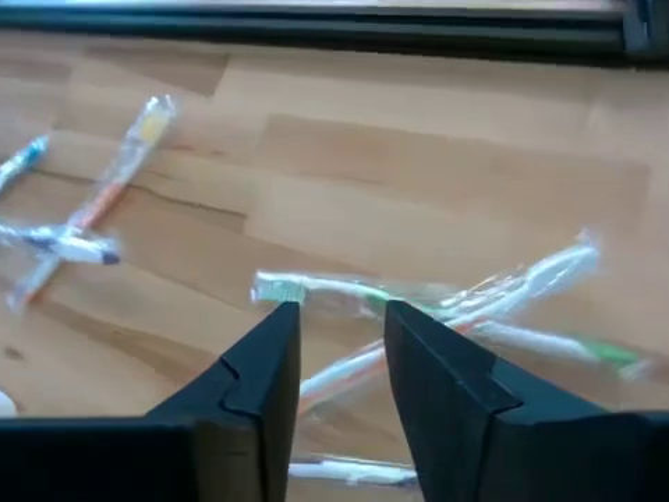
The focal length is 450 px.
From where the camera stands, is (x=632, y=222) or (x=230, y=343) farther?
(x=230, y=343)

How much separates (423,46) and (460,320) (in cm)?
17.2

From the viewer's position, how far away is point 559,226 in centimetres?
22.9

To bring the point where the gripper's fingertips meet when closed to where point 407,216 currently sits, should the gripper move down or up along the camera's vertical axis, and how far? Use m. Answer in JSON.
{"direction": "up", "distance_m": 0.036}

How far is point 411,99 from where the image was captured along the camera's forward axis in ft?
0.91

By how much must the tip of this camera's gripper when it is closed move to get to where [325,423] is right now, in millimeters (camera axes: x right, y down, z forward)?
(-9, 72, 126)

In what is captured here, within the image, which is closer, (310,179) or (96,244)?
(310,179)

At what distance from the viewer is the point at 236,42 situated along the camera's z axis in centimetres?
34.0

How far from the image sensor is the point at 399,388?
0.10m

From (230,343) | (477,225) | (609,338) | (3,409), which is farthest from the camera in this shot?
(3,409)

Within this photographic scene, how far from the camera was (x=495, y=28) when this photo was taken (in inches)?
10.12

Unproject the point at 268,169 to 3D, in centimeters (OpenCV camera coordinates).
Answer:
(-4.4, -5.4, 29.7)

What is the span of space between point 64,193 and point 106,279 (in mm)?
97

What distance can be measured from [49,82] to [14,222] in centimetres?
14.0

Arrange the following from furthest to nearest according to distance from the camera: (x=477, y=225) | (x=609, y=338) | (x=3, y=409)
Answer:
1. (x=3, y=409)
2. (x=477, y=225)
3. (x=609, y=338)

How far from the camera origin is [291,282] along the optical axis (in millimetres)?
259

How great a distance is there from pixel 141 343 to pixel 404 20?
265mm

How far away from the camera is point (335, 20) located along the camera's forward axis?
0.981 ft

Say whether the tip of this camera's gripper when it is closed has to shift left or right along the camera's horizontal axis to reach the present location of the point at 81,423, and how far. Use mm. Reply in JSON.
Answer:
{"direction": "left", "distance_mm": 24}

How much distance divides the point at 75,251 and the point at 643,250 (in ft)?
1.10

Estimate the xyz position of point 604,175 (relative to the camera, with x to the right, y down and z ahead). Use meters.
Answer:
(0.132, -0.037, 0.229)

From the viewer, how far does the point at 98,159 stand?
0.35 meters

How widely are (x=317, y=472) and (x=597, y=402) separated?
0.13 m

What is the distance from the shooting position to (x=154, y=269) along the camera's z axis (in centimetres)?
30.3

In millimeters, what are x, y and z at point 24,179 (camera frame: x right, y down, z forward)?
(-270, -63, 378)

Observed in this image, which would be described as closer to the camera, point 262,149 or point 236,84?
point 262,149

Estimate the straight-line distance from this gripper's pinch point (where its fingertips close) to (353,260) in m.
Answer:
0.15
